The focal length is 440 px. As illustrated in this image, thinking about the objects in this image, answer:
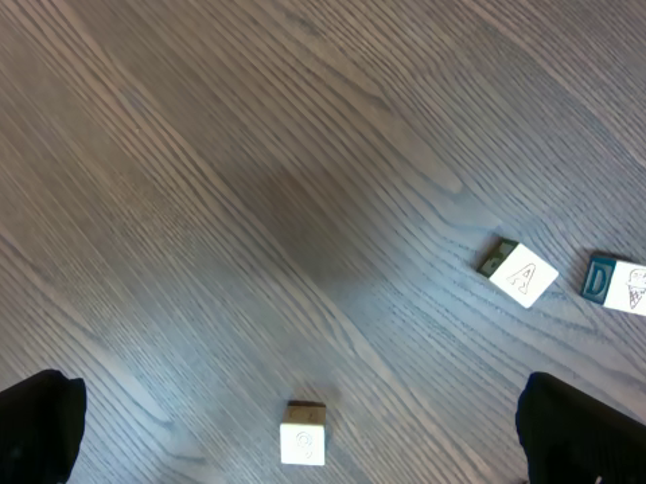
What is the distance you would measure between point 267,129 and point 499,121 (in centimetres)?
16.1

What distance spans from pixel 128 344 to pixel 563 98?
1.193 feet

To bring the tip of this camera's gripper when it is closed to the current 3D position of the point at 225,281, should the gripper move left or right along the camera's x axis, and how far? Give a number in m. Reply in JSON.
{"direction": "left", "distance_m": 0.065}

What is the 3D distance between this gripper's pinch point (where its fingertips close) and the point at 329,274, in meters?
0.229

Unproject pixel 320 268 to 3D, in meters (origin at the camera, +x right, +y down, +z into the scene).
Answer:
(-0.002, 0.019, 0.323)

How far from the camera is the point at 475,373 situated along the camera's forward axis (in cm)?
32.3

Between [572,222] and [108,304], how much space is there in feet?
1.138

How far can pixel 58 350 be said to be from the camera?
341mm

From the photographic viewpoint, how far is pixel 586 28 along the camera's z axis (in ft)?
0.989

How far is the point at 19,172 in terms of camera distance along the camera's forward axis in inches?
13.02

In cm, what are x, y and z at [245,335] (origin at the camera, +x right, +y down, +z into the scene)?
(-6.0, 7.2, 33.0)

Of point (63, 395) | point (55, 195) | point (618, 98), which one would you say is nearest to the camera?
point (63, 395)

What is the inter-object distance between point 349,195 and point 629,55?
7.92 inches

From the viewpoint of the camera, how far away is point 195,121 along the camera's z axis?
12.57 inches

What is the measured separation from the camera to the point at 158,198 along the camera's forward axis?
0.325m

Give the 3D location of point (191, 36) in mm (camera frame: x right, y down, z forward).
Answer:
(-97, -152, 315)

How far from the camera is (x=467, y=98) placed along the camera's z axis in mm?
308

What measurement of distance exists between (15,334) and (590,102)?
468 mm

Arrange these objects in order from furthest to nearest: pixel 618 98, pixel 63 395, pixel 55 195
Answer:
pixel 55 195 > pixel 618 98 > pixel 63 395

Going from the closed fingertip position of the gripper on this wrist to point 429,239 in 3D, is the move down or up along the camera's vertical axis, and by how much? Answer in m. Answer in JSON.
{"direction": "up", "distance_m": 0.035}

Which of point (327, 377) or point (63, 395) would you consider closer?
point (63, 395)

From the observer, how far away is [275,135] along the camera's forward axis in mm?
317

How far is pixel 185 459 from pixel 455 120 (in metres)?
0.330

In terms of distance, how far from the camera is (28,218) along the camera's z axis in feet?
1.094

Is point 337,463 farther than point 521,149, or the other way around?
point 337,463

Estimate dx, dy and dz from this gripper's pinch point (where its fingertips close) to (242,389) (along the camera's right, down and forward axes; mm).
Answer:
(-53, 80, 240)
